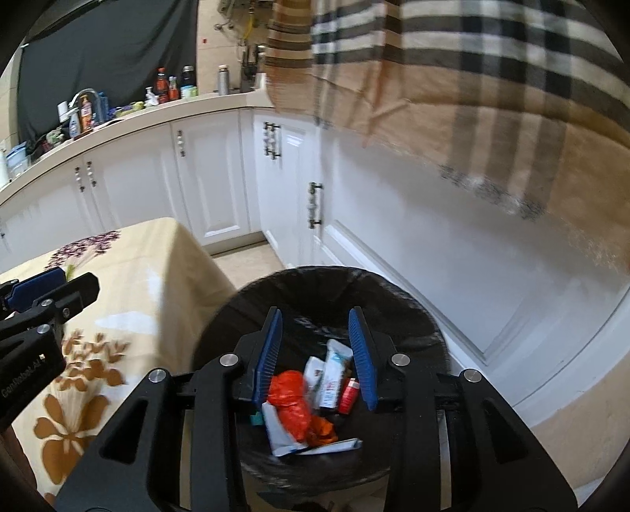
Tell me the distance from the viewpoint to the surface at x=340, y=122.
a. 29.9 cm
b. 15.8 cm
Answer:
a
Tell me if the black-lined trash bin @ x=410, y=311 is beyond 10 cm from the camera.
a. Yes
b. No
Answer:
a
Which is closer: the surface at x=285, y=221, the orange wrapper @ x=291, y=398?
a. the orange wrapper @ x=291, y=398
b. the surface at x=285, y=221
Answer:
a
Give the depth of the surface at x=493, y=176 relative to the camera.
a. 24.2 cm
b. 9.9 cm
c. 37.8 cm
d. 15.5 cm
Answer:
d
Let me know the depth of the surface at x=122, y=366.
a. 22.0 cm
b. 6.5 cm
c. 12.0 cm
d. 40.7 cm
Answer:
c
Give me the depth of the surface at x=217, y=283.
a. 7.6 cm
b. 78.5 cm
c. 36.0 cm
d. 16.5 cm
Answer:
c
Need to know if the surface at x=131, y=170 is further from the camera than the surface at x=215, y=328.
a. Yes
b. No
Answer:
a
